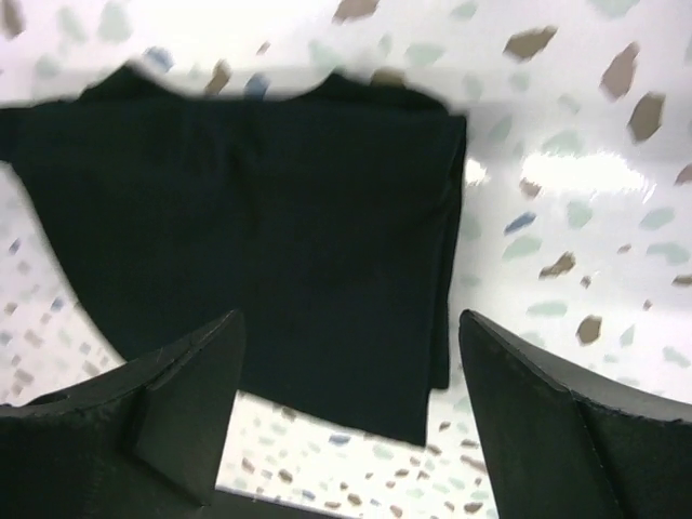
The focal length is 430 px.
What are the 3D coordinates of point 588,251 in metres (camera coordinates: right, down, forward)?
(0.122, -0.008, 0.220)

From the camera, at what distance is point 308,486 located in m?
0.41

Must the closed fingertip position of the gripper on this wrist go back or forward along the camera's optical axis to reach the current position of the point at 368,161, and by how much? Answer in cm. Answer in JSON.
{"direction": "forward", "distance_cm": 3.7}

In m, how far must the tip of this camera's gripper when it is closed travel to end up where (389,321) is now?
0.08

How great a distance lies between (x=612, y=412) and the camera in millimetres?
62

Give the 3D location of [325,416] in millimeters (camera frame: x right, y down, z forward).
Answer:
(-19, 102, 287)

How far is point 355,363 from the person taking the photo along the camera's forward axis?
24.7cm

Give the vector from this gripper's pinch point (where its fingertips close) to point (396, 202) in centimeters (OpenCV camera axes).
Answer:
(2.1, -4.7, 4.7)

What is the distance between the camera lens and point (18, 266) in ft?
1.15

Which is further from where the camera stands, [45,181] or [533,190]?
[45,181]

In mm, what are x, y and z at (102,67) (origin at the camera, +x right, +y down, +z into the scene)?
(-142, -112, 236)

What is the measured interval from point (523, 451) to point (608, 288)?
0.562 ft

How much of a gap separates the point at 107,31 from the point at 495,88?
20.4 centimetres

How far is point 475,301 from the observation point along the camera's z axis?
254 mm

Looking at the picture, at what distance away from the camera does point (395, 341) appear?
23.2cm

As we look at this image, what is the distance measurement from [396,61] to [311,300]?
12.9 cm

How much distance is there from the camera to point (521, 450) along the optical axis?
9.3 centimetres

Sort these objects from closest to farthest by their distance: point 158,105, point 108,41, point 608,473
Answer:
1. point 608,473
2. point 158,105
3. point 108,41

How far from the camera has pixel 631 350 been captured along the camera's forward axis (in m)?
0.24

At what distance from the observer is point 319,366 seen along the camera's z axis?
0.26 metres

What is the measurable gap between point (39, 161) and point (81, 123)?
0.04 m

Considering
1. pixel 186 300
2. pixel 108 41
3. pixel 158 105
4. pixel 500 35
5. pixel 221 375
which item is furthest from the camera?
pixel 186 300

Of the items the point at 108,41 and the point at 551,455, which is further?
the point at 108,41

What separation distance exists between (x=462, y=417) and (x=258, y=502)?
0.28 meters

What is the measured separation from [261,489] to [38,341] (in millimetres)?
264

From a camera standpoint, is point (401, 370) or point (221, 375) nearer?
point (221, 375)

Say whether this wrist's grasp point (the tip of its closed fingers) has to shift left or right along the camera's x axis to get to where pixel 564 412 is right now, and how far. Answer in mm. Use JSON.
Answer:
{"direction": "right", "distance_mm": 38}
